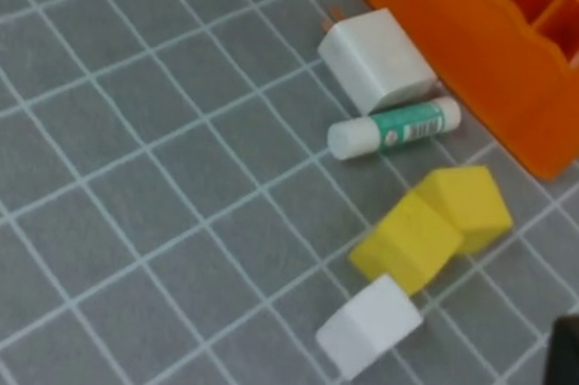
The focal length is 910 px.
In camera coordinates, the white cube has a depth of 40.0 cm.
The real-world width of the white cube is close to 2.6 cm.
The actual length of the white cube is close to 4.5 cm.
